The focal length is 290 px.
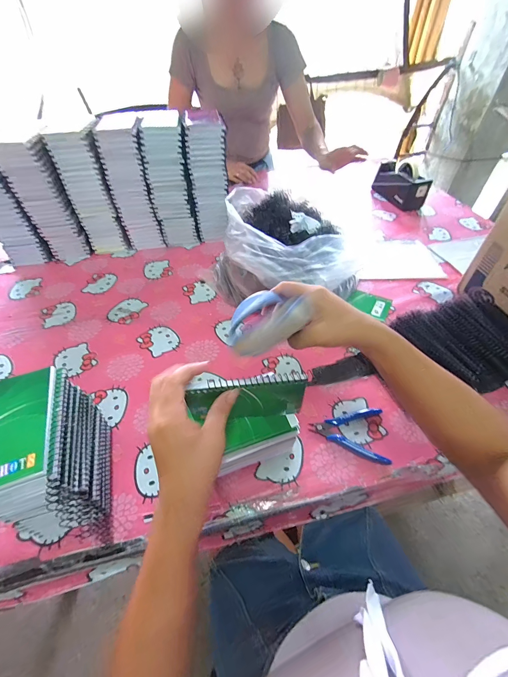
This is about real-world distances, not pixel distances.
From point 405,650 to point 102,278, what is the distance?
822 millimetres

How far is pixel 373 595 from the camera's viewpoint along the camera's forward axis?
242mm

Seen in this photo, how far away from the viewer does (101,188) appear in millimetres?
694

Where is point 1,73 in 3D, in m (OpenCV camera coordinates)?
(-1.403, -1.471, 1.599)

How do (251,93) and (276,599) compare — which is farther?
(251,93)

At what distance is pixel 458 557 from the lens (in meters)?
1.049

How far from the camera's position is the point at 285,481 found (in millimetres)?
414

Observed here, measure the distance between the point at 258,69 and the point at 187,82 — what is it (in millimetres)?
254

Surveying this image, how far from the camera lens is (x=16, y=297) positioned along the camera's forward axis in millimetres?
698

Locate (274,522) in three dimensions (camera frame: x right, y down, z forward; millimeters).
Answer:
(32, 284, 444)

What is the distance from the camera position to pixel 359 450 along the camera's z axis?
0.429 meters

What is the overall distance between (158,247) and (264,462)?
2.164ft

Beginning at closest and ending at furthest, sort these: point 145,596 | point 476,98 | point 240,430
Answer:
point 145,596
point 240,430
point 476,98

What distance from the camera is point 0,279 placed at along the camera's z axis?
2.428 ft

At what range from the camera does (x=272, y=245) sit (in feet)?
1.740

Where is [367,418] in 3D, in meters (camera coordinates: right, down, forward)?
(0.188, 0.132, 0.476)

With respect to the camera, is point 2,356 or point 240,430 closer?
point 240,430

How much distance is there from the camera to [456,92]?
5.614 ft

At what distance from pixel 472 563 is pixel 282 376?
1142mm

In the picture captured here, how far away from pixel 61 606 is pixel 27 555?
1.004 m

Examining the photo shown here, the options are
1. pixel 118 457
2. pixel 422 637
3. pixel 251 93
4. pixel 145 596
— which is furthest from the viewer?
pixel 251 93

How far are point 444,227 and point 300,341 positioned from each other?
0.838m

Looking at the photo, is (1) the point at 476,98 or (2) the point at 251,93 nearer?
(2) the point at 251,93
